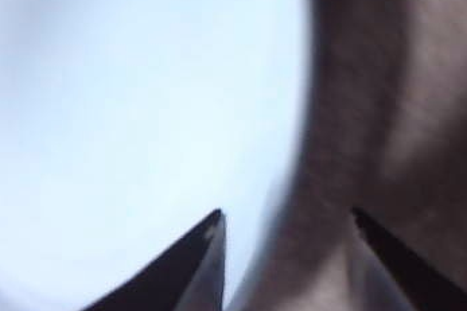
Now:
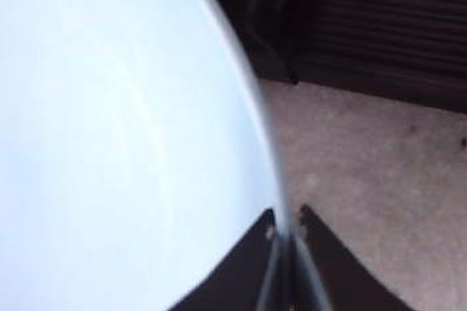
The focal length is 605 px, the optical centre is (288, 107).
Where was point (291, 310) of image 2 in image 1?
on the gripper
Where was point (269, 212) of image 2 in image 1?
on the gripper
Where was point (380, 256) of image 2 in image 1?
out of view
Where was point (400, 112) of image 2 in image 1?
out of view
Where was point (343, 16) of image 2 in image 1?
out of view
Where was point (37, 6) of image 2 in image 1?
out of view
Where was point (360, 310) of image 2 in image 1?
on the gripper
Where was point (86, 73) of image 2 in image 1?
out of view
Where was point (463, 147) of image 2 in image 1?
out of view
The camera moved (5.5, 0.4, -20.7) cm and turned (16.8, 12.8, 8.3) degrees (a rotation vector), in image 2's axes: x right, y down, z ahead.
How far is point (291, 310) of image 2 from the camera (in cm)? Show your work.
Same point in image 1: it moves with the camera, so can't triangulate
Depth by eye ≈ 11.9 cm
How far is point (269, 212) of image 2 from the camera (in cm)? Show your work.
Same point in image 1: it moves with the camera, so can't triangulate
Depth by eye ≈ 12.5 cm
